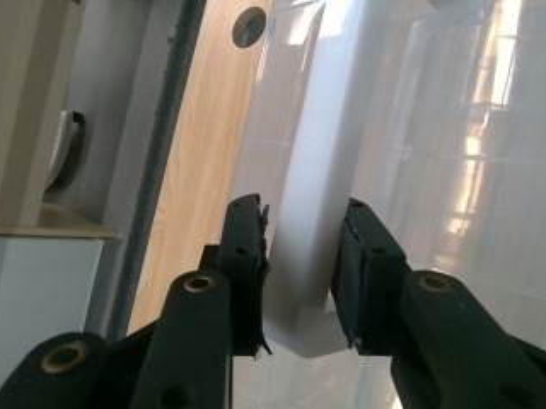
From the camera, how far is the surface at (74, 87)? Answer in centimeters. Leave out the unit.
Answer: 183.6
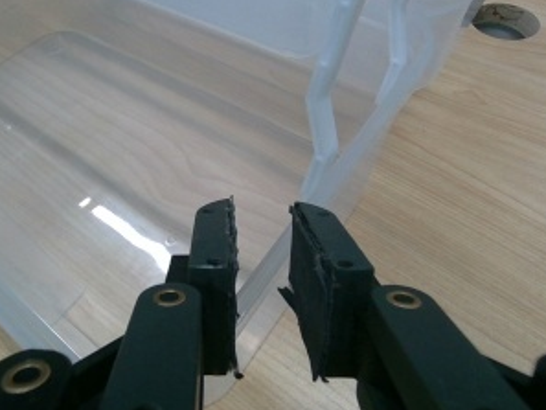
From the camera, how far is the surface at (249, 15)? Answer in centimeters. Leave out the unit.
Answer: 32.7
